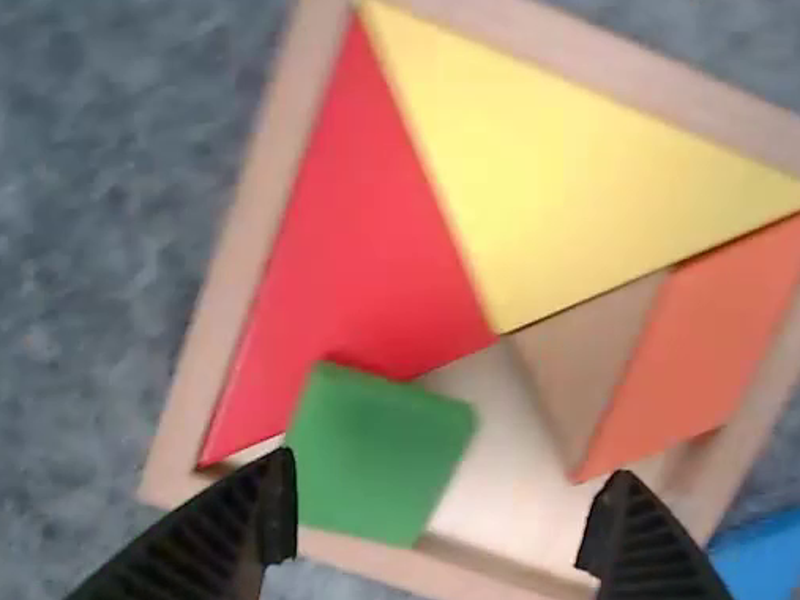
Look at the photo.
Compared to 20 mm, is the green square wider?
Yes
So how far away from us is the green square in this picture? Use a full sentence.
The picture puts the green square at a depth of 154 mm.
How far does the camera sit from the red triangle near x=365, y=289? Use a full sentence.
In camera coordinates, the red triangle near x=365, y=289 has a depth of 153 mm.
